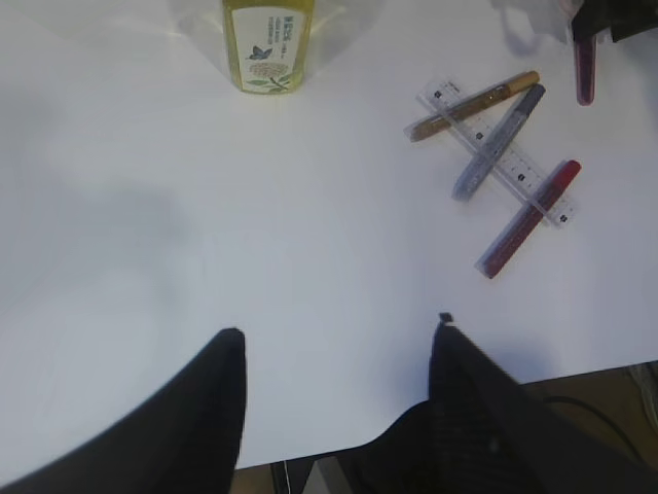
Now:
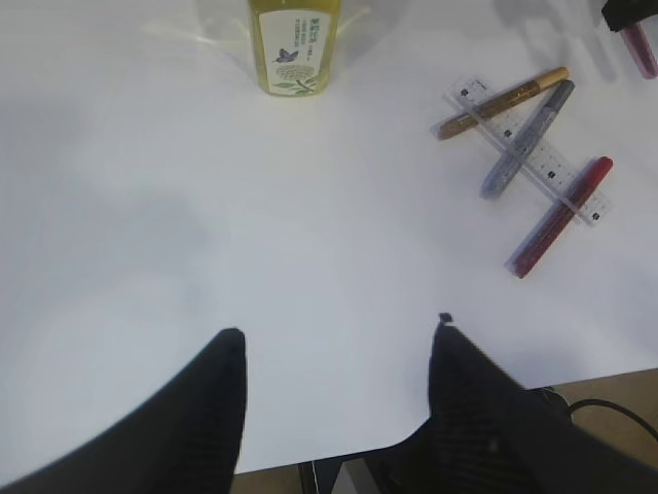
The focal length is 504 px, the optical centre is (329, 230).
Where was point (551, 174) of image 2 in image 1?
[521, 177]
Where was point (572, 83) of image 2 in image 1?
[542, 88]
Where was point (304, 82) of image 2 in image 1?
[278, 80]
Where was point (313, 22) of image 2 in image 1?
[286, 20]
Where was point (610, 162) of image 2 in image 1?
[578, 165]
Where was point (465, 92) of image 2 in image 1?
[438, 94]
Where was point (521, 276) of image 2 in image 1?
[491, 276]
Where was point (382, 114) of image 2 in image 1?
[357, 114]
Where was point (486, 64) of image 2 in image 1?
[459, 67]
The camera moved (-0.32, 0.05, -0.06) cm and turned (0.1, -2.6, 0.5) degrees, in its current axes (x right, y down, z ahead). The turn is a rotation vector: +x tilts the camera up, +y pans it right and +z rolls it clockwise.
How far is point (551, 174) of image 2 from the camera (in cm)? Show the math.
Same point in image 1: (521, 177)
Lens distortion: small
Corrected for the turn = (521, 177) rotated by (-0.1, 2.6, -0.5) degrees = (547, 175)
Shift in x = 547 - 551 = -4 px, too small to triangulate
Estimated depth ≈ 44.2 cm
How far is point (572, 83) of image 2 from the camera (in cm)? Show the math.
Same point in image 1: (542, 88)
Lens distortion: small
Corrected for the turn = (542, 88) rotated by (-0.1, 2.6, -0.5) degrees = (568, 84)
Shift in x = 568 - 572 = -4 px, too small to triangulate
Estimated depth ≈ 44.6 cm
